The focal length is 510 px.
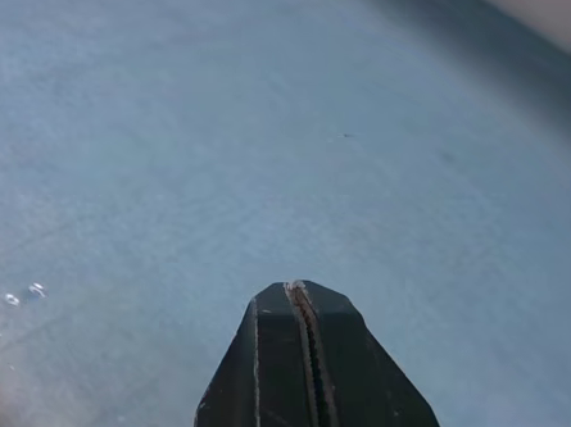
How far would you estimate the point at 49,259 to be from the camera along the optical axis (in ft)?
0.60

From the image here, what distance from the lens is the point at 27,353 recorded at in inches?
6.29

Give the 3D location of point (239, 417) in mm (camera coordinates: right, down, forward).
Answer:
(-6, 26, 63)

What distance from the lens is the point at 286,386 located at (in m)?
0.07

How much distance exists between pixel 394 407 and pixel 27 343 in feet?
0.46

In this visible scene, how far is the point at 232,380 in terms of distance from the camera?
0.229 ft

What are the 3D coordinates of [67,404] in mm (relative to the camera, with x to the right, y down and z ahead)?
(-70, 62, 154)

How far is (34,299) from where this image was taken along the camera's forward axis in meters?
0.17

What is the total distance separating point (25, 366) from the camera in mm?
157

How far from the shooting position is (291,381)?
2.62 inches

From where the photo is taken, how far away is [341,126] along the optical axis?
0.30m

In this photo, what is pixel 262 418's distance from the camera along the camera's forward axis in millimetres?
60

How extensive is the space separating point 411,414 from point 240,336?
2.7 cm

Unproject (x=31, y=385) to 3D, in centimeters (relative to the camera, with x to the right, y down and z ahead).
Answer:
(-8.2, 5.6, 15.4)
